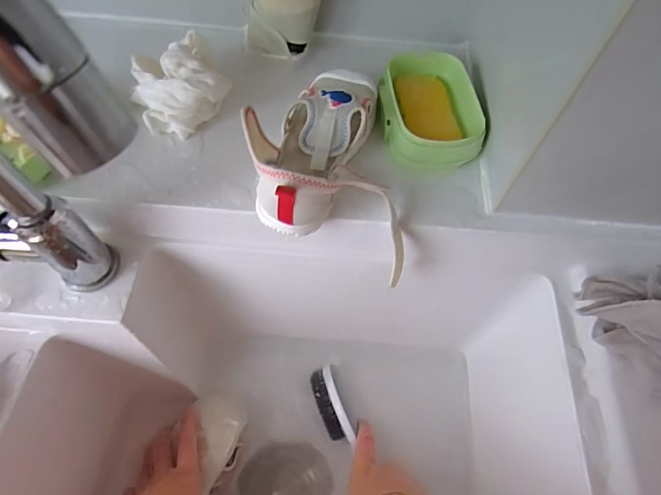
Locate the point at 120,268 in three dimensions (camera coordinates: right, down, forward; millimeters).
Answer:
(-188, 19, 386)

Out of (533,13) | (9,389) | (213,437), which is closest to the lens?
(9,389)

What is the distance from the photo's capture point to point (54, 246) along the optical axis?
1.036ft

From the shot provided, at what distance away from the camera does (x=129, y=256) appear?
1.278 ft

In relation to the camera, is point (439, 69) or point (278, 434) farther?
point (278, 434)

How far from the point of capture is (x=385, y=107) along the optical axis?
396 mm

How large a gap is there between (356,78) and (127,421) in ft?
1.46

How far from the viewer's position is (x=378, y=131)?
411mm

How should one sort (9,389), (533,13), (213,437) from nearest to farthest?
1. (9,389)
2. (533,13)
3. (213,437)

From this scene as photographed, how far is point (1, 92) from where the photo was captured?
3.34 inches

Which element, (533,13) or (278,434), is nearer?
(533,13)

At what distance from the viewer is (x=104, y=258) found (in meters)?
0.37

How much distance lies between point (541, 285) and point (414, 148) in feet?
0.57

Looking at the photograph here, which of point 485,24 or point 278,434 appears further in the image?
point 278,434

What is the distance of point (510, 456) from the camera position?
425mm

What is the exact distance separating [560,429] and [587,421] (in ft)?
0.10

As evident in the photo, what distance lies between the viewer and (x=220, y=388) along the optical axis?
51.8 cm

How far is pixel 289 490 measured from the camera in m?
0.48

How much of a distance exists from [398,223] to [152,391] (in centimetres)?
36.0

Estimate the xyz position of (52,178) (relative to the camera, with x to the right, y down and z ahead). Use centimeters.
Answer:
(-23.5, -5.8, 36.5)

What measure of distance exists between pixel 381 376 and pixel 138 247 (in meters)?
0.31

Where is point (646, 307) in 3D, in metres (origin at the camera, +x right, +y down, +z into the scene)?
(0.241, 0.046, 0.329)

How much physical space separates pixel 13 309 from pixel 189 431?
0.21 meters
